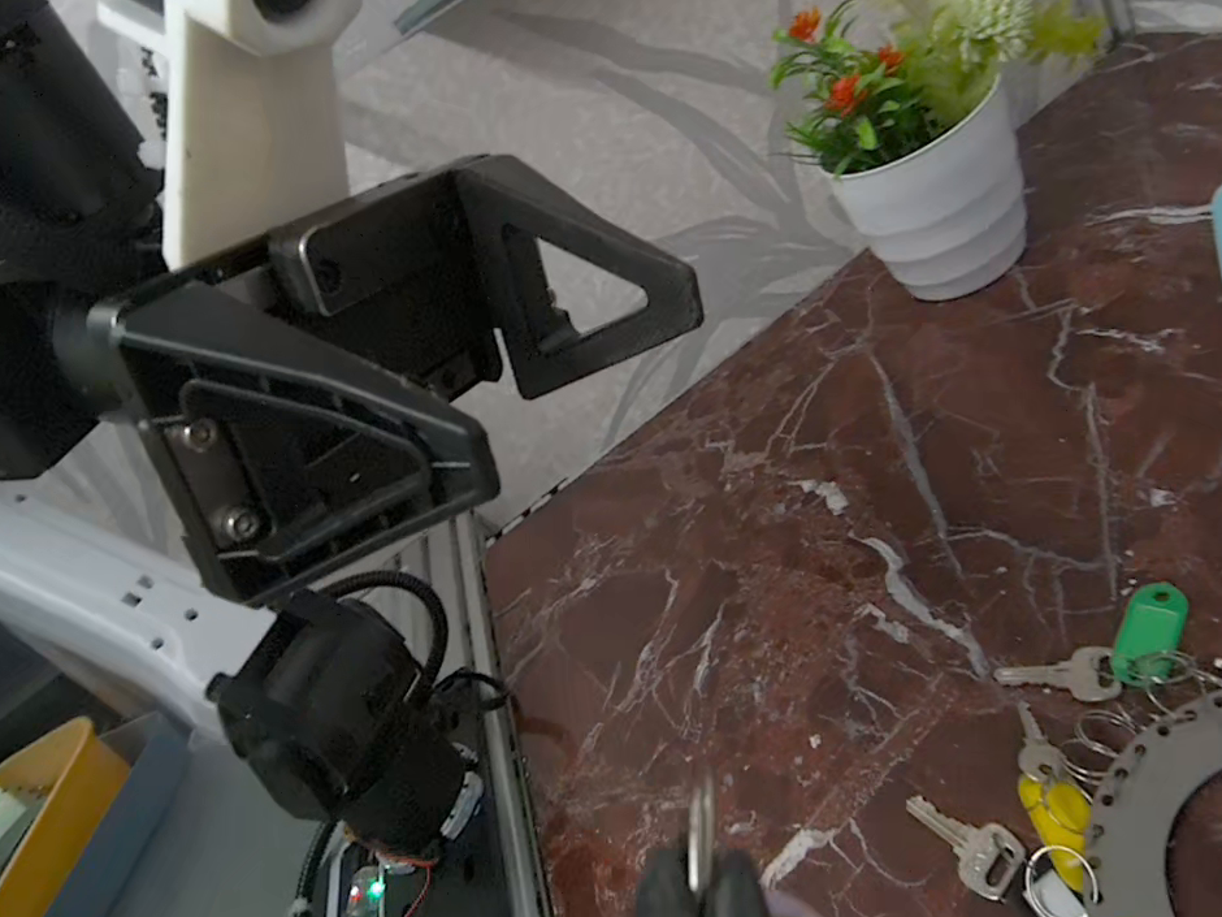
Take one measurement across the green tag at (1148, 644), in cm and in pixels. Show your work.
Physical size ≈ 4.8 cm
Opposite edges: (1133, 687), (1169, 584)
Apparent size = √((1169 - 1133)² + (687 - 584)²) = 109 px
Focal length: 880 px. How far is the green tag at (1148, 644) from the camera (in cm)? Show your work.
Distance from the camera = focal length × physical size / apparent size = 880 × 4.8 / 109 = 38.8 cm
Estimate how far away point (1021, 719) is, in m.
0.373
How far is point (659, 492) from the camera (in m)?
0.649
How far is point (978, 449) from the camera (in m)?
0.501
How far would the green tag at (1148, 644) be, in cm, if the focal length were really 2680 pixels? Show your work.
Distance from the camera = focal length × physical size / apparent size = 2680 × 4.8 / 109 = 118.0 cm
